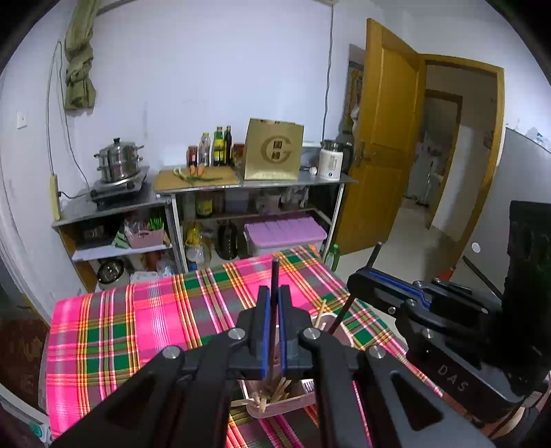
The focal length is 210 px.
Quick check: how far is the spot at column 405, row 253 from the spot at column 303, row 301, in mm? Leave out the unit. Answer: 1942
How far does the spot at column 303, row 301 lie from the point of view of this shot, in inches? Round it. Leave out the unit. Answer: 18
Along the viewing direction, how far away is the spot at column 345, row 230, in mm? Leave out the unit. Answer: 1600
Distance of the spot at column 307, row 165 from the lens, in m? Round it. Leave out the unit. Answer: 1.37
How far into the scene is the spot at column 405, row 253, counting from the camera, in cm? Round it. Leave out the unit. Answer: 190
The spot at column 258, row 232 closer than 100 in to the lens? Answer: yes
